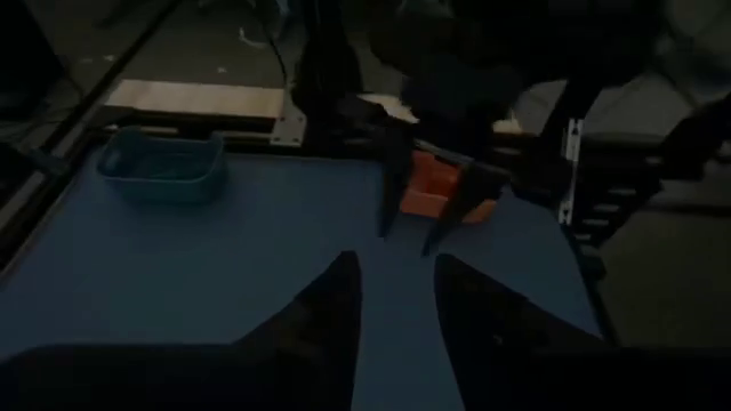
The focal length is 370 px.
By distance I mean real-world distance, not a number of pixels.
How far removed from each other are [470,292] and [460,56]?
18.9 centimetres

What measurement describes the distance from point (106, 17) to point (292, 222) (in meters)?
3.077

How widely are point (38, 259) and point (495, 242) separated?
593 mm

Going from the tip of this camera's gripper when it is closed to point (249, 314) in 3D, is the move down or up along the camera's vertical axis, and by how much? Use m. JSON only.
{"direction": "down", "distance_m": 0.104}

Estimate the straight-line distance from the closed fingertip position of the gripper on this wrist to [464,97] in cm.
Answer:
16.0

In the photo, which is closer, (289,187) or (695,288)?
(289,187)

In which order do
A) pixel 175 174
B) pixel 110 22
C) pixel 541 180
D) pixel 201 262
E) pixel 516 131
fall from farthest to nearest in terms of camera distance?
pixel 110 22, pixel 516 131, pixel 175 174, pixel 201 262, pixel 541 180

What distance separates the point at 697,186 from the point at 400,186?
2273 mm

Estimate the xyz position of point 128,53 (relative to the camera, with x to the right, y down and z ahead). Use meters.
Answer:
(-1.536, -0.998, 2.343)

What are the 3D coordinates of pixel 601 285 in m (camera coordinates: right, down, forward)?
(0.310, 0.103, 0.488)

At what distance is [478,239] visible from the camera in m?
0.519

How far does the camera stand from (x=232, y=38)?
2567mm

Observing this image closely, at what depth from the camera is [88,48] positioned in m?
2.345

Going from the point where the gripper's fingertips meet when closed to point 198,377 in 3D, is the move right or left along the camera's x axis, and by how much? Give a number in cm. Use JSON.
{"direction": "left", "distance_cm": 2.7}

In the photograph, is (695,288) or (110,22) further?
(110,22)

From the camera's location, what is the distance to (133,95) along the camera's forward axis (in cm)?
67.7

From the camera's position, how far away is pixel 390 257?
1.610 feet

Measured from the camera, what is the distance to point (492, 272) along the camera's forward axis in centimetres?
48.6

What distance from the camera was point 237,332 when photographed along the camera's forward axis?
0.414 metres

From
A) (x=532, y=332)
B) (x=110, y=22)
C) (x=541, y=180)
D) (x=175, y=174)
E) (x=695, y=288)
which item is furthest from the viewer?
(x=110, y=22)

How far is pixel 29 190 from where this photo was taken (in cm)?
51.0

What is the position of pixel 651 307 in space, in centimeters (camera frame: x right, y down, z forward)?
(108.7, 37.9, 140.4)

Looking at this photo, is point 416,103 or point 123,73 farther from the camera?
point 123,73

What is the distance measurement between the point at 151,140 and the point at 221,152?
128 mm

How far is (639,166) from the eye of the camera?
61.0 centimetres

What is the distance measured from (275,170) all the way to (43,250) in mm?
313

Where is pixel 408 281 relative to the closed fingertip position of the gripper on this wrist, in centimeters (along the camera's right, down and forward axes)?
(4.0, 7.3, 36.0)
